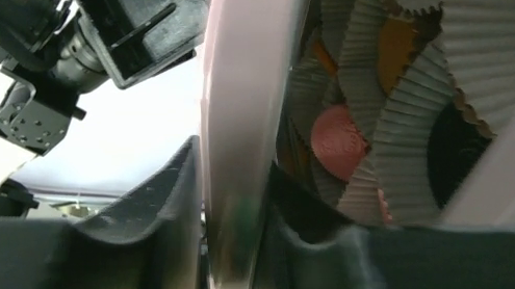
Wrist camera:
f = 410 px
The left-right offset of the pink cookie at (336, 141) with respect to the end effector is 6 centimeters right.
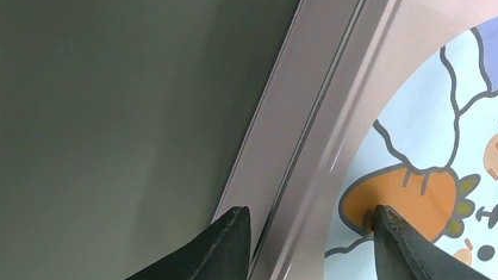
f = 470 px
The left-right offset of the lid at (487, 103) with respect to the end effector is 6 centimeters right.
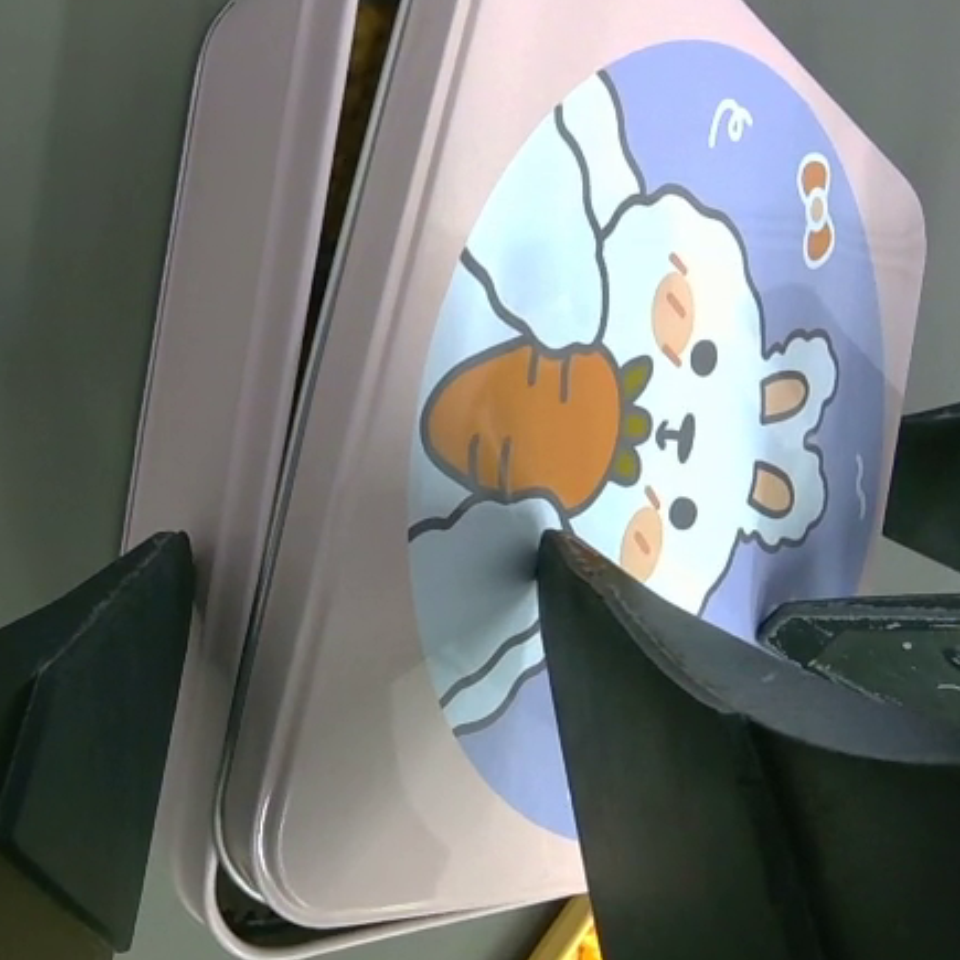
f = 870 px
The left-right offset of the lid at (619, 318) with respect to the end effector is 5 centimeters right.
